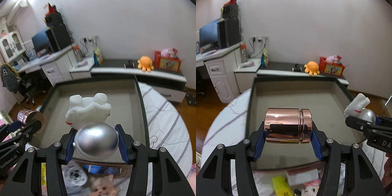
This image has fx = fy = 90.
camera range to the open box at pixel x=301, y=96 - 11.4 inches
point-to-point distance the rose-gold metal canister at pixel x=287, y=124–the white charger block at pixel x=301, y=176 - 4.1 inches
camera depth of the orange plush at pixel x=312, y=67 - 40.6 inches
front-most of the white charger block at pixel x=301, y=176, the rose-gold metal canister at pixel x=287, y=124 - the rose-gold metal canister
